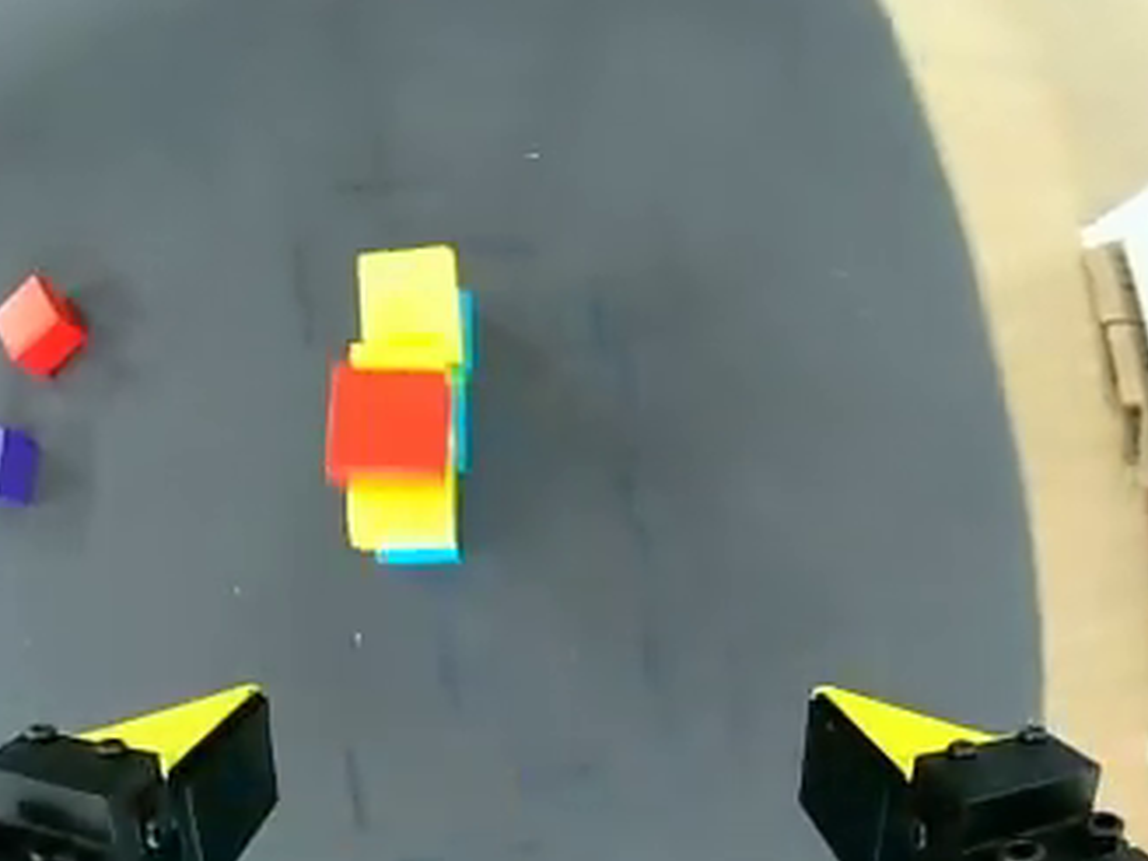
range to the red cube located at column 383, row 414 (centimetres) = 18.8
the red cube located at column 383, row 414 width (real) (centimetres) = 3.2
